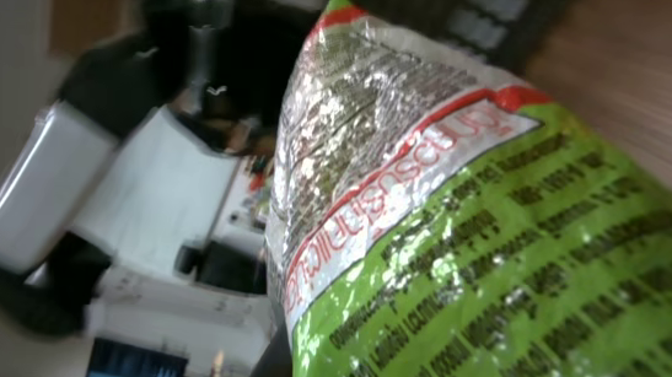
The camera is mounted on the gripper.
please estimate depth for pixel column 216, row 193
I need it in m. 2.638 meters
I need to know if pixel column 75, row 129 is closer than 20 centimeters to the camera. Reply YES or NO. NO
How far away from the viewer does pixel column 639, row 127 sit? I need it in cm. 31.7 centimeters
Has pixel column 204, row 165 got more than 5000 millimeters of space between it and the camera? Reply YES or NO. NO
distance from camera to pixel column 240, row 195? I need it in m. 2.648 meters
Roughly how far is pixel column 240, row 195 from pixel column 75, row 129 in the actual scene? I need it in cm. 240.4 centimeters
